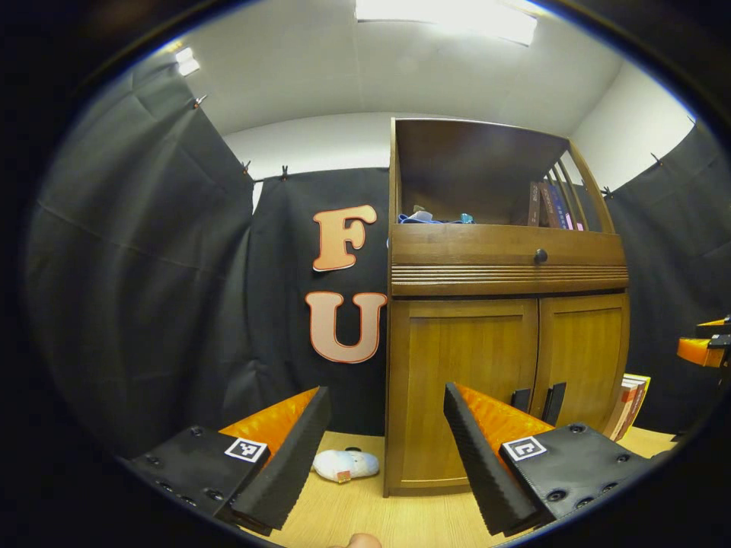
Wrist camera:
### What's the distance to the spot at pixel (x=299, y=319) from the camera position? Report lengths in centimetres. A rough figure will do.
~98 centimetres

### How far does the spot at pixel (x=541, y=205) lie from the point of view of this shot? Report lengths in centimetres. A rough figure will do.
~60 centimetres

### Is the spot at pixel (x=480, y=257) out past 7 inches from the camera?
yes

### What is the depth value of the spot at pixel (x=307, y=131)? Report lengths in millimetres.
~2266 millimetres

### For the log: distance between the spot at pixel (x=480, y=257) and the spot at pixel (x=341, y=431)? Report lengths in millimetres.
~1005 millimetres

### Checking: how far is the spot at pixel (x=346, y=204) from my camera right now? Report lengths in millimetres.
~1079 millimetres

